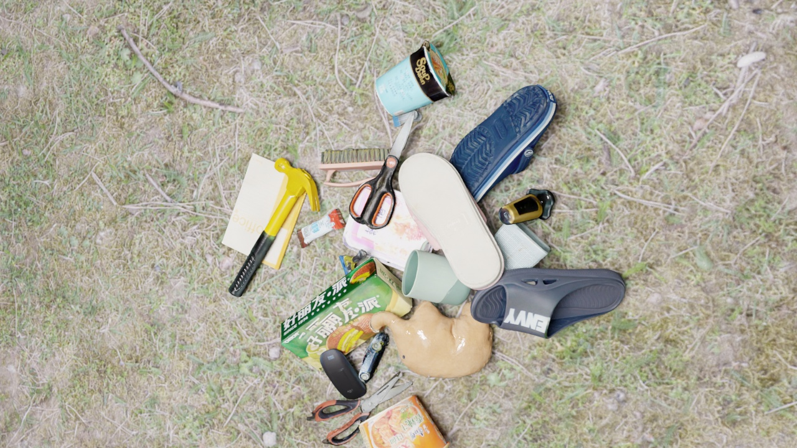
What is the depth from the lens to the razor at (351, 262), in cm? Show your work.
Opposite edges: (341, 265), (368, 254)
Actual size across the view ≈ 5.5 cm
Size in the image = √((368 - 341)² + (265 - 254)²) = 29 px
Focal length ≈ 570 px
Distance from the camera = focal length · actual size / size in the image = 570 · 5.5 / 29 = 108.1 cm
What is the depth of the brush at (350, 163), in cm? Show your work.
Opposite edges: (319, 165), (383, 163)
Actual size across the view ≈ 12.4 cm
Size in the image = √((383 - 319)² + (165 - 163)²) = 64 px
Distance from the camera = focal length · actual size / size in the image = 570 · 12.4 / 64 = 110.4 cm
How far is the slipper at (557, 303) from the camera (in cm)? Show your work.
Opposite edges: (471, 299), (621, 302)
Actual size across the view ≈ 24.9 cm
Size in the image = √((621 - 471)² + (302 - 299)²) = 150 px
Distance from the camera = focal length · actual size / size in the image = 570 · 24.9 / 150 = 94.6 cm
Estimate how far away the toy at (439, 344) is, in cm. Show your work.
Opposite edges: (369, 325), (492, 330)
Actual size across the view ≈ 22.2 cm
Size in the image = √((492 - 369)² + (330 - 325)²) = 123 px
Distance from the camera = focal length · actual size / size in the image = 570 · 22.2 / 123 = 102.9 cm
